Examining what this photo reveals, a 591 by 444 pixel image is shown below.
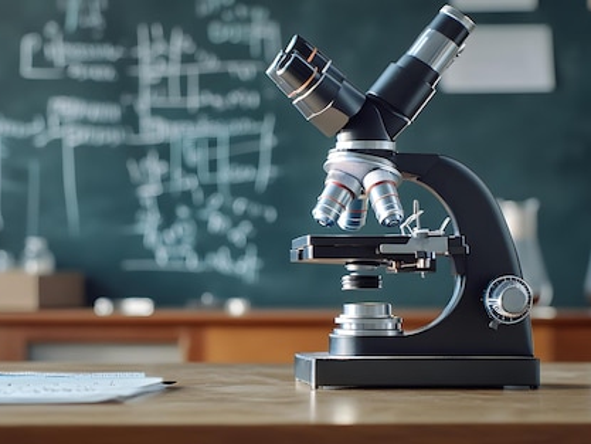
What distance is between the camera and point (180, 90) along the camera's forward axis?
3.67 meters

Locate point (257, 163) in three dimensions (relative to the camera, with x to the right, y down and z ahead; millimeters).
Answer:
(-110, -168, 3649)

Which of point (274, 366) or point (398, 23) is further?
point (398, 23)

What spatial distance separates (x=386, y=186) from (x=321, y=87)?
0.45 ft

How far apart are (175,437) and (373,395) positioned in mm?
332

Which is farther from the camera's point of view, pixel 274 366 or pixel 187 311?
pixel 187 311

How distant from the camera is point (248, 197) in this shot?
3.65 m

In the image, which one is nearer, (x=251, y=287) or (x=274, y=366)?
(x=274, y=366)

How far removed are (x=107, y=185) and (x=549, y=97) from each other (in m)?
1.30

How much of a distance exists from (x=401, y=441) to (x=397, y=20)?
2749mm

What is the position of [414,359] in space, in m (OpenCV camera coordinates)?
(0.13, 0.15, 1.38)

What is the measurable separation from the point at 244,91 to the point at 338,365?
236 centimetres

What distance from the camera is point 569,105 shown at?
3678 mm

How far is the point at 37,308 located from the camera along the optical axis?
333 cm

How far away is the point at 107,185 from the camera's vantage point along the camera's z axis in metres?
3.66

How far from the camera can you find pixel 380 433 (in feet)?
3.39

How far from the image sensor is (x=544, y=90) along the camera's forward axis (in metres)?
3.67

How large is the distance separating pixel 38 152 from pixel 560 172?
151cm

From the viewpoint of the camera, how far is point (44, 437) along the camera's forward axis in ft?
3.29

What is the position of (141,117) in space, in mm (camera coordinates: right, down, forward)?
(-449, -305, 3666)

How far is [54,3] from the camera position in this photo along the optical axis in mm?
3680
